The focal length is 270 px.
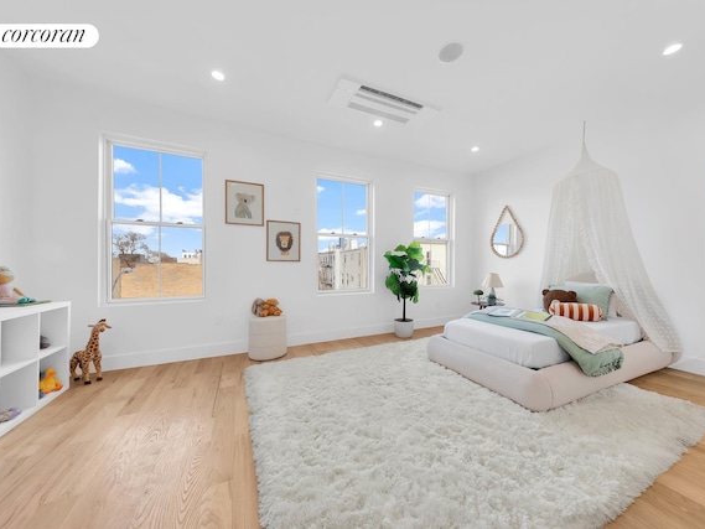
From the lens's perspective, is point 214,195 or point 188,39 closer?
point 188,39

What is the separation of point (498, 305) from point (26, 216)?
18.8 feet

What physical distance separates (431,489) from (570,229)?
11.1 feet

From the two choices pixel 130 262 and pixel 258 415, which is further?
pixel 130 262

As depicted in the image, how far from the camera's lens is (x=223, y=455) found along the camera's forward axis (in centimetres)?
155

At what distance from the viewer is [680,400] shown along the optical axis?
1960 millimetres

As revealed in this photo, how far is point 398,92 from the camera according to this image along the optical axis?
2.63 meters

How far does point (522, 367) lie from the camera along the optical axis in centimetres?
196

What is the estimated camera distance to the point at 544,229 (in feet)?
12.8

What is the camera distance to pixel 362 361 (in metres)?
2.88

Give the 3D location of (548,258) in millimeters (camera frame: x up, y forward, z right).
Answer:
(79, 3392, 2549)

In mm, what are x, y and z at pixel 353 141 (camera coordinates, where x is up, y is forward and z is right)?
(1696, 3715, 32)

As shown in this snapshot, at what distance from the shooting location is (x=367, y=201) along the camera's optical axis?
4236mm

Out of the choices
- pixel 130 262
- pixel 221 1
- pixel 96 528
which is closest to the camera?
pixel 96 528

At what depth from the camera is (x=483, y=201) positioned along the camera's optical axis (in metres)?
4.82

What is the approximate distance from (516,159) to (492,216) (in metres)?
0.96

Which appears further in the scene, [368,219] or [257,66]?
[368,219]

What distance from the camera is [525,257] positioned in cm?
415

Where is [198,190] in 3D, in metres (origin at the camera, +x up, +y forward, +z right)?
(0.89, 3.29, -1.83)

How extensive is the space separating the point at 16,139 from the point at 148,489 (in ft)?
10.2

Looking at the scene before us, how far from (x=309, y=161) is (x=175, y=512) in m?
3.58

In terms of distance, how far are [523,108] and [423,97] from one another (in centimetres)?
116

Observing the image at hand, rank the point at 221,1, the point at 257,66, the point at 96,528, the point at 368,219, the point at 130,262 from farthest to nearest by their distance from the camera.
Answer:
the point at 368,219, the point at 130,262, the point at 257,66, the point at 221,1, the point at 96,528
